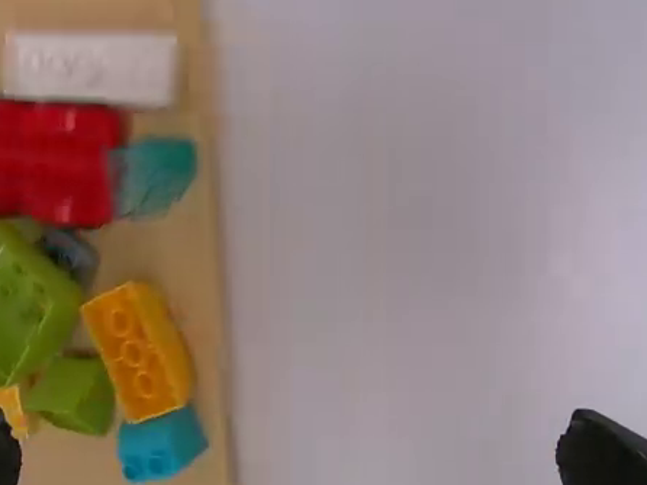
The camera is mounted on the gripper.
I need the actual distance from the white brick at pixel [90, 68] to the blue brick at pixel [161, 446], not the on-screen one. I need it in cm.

Best guess: 18.3 centimeters.

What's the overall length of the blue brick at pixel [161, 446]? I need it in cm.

Roughly 4.3 centimeters.

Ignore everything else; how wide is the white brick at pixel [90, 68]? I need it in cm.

About 3.3 centimeters, judging by the image.

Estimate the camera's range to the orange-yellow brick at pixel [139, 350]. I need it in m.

I'd estimate 0.270 meters.

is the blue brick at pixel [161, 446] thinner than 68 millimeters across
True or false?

True.

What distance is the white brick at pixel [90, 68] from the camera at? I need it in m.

0.271 meters from the camera.

